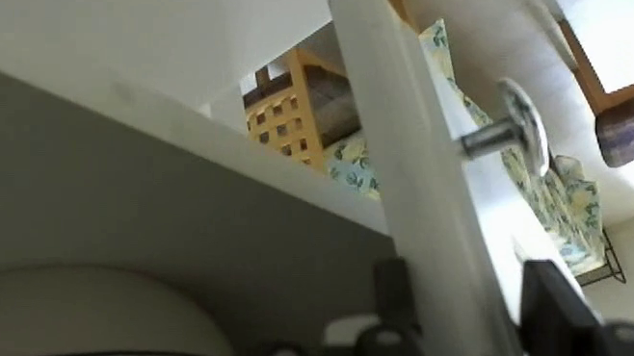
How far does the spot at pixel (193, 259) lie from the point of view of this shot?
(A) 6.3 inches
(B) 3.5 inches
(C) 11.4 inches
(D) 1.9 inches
(C) 11.4 inches
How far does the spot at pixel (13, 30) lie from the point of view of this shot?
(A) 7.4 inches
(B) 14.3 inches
(A) 7.4 inches
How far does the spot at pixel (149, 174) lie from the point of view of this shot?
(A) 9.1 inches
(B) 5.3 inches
(A) 9.1 inches
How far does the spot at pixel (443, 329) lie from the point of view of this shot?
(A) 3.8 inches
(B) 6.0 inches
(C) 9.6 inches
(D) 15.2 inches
(B) 6.0 inches
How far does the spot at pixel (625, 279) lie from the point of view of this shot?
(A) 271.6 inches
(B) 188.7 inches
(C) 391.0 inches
(B) 188.7 inches
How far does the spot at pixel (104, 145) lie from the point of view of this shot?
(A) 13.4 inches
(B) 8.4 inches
(B) 8.4 inches
